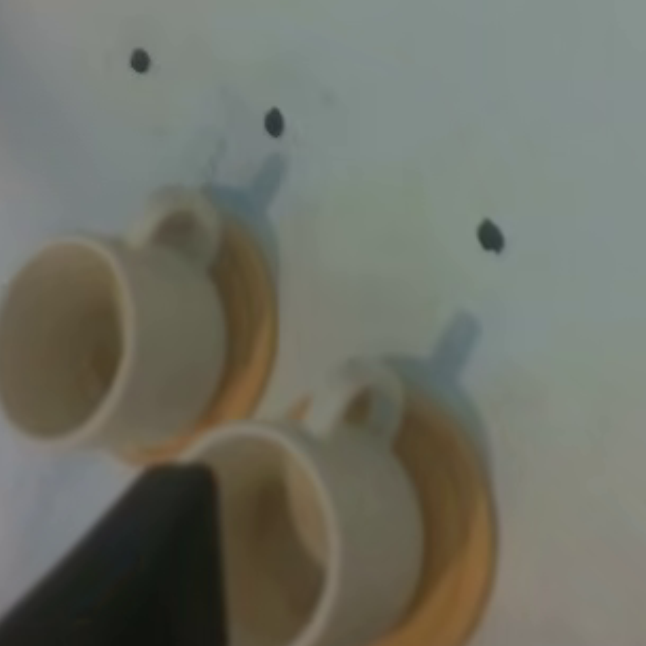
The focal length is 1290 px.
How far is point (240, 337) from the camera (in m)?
0.345
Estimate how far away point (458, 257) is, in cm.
31.7
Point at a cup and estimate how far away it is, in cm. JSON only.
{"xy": [106, 325], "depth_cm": 36.7}
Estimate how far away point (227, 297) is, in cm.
34.8
